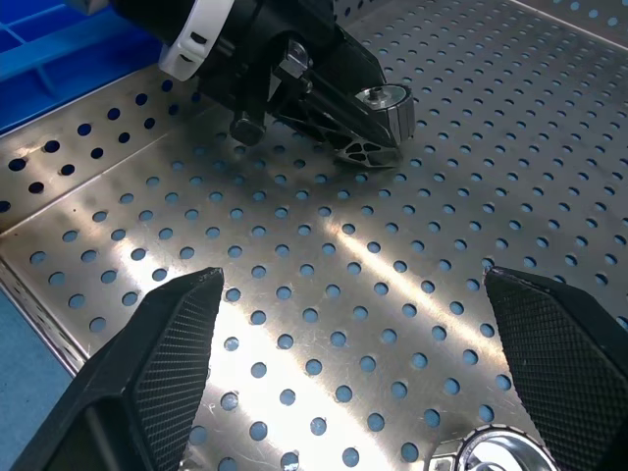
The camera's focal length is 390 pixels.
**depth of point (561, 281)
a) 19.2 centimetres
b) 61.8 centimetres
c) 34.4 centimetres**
a)

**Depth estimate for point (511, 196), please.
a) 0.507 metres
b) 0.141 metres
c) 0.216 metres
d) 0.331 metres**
c)

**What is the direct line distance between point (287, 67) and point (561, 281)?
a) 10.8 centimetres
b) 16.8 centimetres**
b)

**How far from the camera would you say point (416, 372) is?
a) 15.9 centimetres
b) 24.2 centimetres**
a)

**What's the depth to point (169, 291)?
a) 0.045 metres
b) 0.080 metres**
b)

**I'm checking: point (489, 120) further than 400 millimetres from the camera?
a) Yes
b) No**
b)

